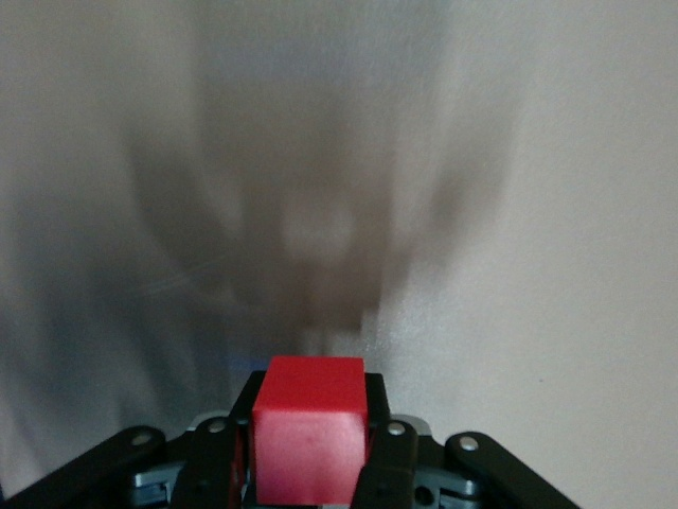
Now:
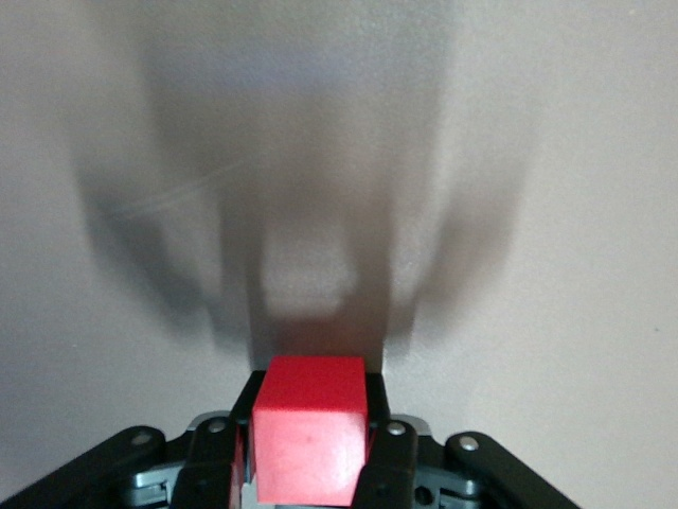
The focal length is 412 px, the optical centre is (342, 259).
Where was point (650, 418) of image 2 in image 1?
[545, 446]
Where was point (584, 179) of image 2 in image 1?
[468, 272]
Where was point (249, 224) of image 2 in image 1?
[225, 301]
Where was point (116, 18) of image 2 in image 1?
[129, 169]
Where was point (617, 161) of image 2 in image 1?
[491, 260]
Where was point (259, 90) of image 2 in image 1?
[227, 214]
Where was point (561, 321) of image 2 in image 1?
[465, 372]
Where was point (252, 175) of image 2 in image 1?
[226, 268]
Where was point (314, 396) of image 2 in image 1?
moved
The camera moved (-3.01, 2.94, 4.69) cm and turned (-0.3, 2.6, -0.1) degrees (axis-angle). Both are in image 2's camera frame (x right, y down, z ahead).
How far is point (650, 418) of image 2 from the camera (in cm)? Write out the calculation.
In image 1: (545, 446)
Lens distortion: small
With the camera's turn undone = (545, 446) rotated by (0.3, -2.6, 0.1) degrees = (522, 440)
Disparity in x = 522 − 650 = -128 px
Pixels from centre = 522 − 342 = 180 px
Depth = (focal length × move right − pixels from centre × move ahead) ÷ disparity = (412 × (-3.01) − 180 × 4.69) ÷ (-128) = (-1240.12 − 844.2) ÷ (-128) = -2084.32 ÷ (-128) = 16.3 cm
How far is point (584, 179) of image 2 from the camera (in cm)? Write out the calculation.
In image 1: (468, 272)
Lens distortion: small
With the camera's turn undone = (468, 272) rotated by (0.3, -2.6, 0.1) degrees = (448, 270)
Disparity in x = 448 − 584 = -136 px
Pixels from centre = 448 − 342 = 106 px
Depth = (focal length × move right − pixels from centre × move ahead) ÷ disparity = (412 × (-3.01) − 106 × 4.69) ÷ (-136) = (-1240.12 − 497.14) ÷ (-136) = -1737.26 ÷ (-136) = 12.8 cm
